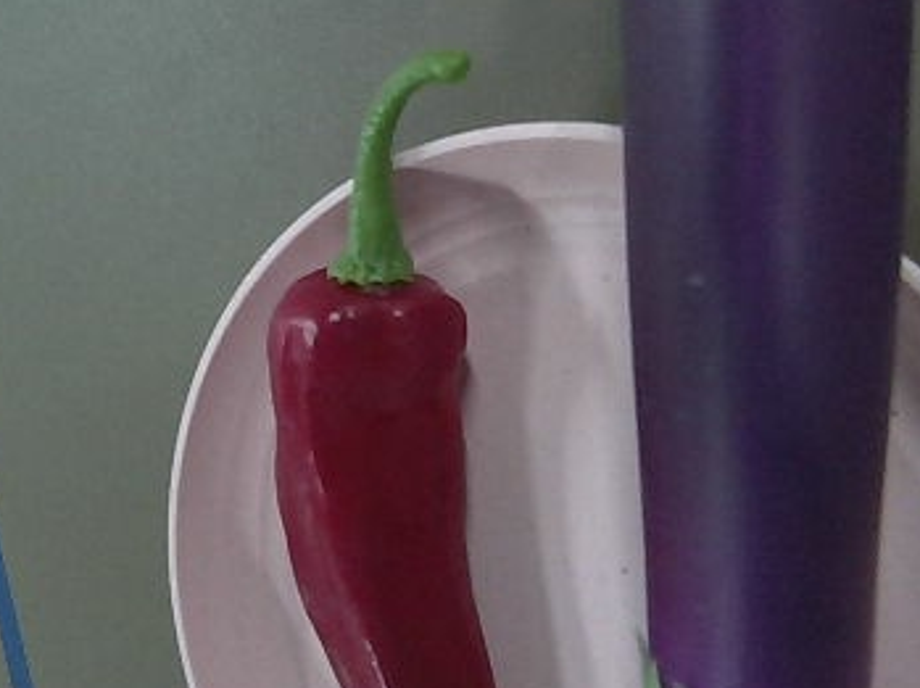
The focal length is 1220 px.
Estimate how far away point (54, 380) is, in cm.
37.0
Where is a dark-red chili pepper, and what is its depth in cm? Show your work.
Location: (365, 333)
Endpoints: (277, 483), (464, 472)
Apparent size = √((464 - 277)² + (483 - 472)²) = 187 px
Real size ≈ 4.0 cm
Depth = focal length · real size / apparent size = 1220 · 4.0 / 187 = 26.1 cm
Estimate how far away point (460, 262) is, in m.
0.268
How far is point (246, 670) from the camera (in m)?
0.303
